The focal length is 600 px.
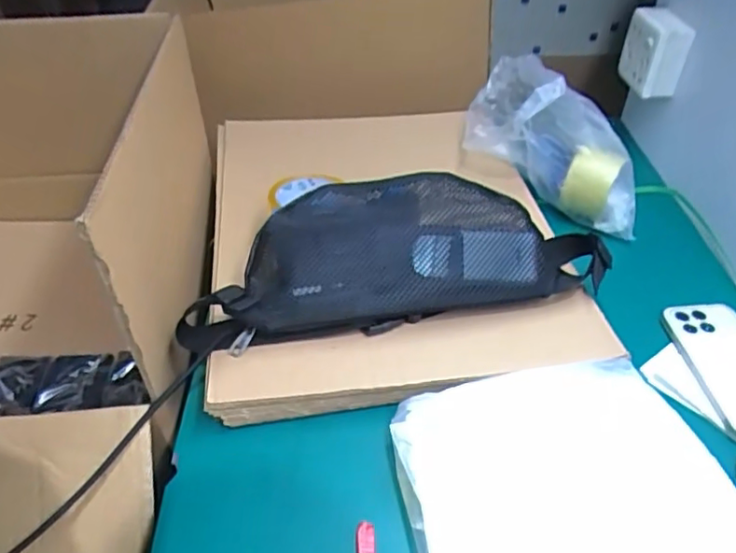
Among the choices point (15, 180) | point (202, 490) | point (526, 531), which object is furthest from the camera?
point (15, 180)

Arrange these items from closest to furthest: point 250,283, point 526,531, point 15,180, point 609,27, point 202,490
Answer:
point 526,531, point 202,490, point 250,283, point 15,180, point 609,27

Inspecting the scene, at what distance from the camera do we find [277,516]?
46.6cm

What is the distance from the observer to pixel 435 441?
48.0 centimetres

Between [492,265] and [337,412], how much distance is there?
0.20 m

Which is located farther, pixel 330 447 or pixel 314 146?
pixel 314 146

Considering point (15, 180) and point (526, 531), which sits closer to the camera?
point (526, 531)

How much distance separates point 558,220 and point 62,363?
0.59 meters

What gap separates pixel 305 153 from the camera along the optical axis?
0.88 meters

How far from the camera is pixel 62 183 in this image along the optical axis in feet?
2.68

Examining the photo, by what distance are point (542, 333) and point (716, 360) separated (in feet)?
0.58

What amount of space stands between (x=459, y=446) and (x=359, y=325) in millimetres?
141

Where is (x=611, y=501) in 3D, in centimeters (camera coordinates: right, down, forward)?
(18.4, 16.9, 44.5)

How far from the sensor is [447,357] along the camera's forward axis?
0.53 metres

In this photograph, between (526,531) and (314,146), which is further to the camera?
(314,146)

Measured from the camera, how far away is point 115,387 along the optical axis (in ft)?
1.82

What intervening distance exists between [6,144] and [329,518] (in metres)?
0.67

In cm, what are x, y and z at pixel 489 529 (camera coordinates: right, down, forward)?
(9.0, 18.6, 43.8)

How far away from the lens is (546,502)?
0.45 meters

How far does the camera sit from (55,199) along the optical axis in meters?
0.83

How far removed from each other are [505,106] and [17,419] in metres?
0.68

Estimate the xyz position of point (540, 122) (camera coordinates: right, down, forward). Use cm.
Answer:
(19.3, -17.1, 66.1)

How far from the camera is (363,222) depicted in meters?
0.57
